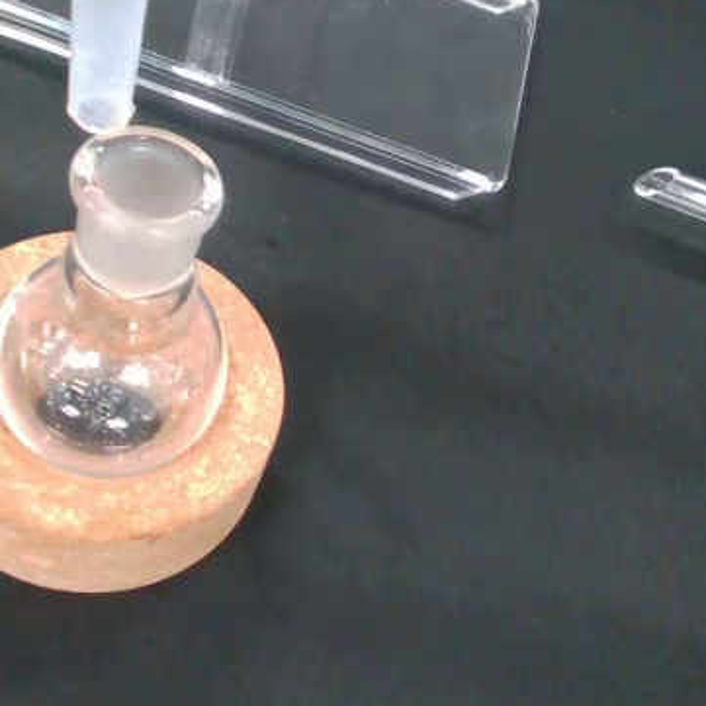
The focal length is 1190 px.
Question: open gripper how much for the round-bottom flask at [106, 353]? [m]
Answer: 0.041 meters

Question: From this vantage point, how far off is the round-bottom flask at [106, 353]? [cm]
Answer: 23.9 centimeters

